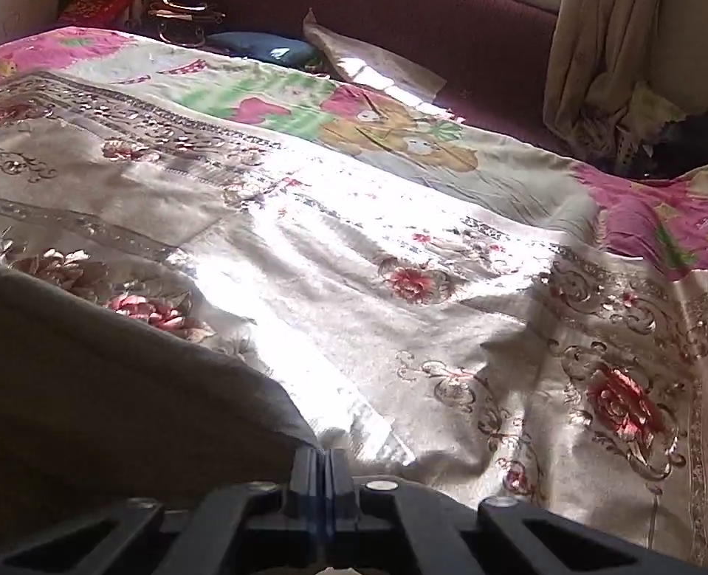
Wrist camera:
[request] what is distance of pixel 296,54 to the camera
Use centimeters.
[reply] 172.3 centimeters
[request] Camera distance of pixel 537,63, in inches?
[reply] 71.9 inches
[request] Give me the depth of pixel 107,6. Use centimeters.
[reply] 189.0 centimeters
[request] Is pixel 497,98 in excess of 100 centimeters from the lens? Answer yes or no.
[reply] Yes
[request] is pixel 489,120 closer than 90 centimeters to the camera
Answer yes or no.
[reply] No
